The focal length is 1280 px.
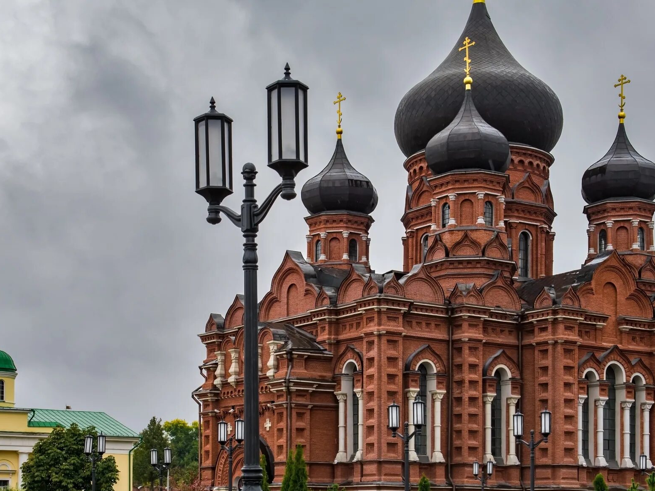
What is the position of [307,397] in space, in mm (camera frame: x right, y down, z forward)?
(-681, 5098, 42899)

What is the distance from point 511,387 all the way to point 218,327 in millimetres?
11167

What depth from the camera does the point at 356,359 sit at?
43.0 metres

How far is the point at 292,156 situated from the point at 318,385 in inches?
1217

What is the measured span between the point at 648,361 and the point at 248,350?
3869 centimetres

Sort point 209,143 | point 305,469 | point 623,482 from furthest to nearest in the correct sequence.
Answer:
point 623,482
point 305,469
point 209,143

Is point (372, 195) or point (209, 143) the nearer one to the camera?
point (209, 143)

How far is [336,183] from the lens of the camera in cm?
4964

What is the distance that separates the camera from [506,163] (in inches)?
1847

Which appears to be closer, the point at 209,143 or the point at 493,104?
the point at 209,143

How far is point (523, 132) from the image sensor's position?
167ft

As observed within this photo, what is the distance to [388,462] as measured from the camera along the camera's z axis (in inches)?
1630

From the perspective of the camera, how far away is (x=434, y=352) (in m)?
43.3

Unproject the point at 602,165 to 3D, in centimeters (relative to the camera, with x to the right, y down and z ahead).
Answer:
(1090, -318, 5157)

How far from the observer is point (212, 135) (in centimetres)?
1316

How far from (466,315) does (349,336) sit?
402 centimetres

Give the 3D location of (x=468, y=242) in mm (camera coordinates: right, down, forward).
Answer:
(5039, -100, 46131)

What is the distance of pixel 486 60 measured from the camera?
51.2 meters

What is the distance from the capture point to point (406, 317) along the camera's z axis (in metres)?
43.0

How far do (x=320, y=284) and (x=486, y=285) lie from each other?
605cm

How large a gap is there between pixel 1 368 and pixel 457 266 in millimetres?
36177

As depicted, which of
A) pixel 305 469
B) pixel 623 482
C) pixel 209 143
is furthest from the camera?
pixel 623 482

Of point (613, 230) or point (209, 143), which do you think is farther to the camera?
point (613, 230)
